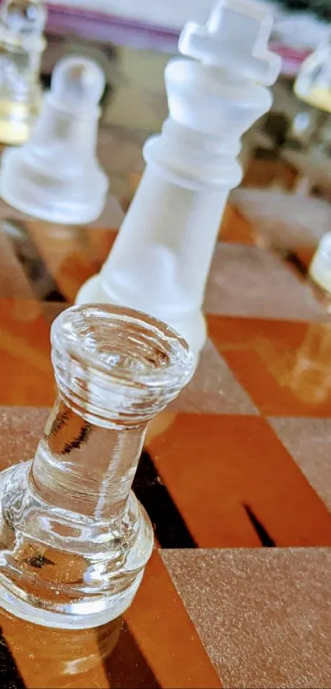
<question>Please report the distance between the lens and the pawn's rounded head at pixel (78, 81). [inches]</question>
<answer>about 11.4 in</answer>
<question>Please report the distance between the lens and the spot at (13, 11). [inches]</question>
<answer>about 12.5 in</answer>
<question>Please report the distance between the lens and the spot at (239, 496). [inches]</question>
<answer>about 8.4 in</answer>
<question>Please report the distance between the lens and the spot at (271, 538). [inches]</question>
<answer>about 8.2 in</answer>
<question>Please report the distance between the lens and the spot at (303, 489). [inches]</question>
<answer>about 8.7 in</answer>
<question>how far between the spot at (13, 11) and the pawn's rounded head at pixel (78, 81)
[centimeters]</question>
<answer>about 4.4 cm</answer>
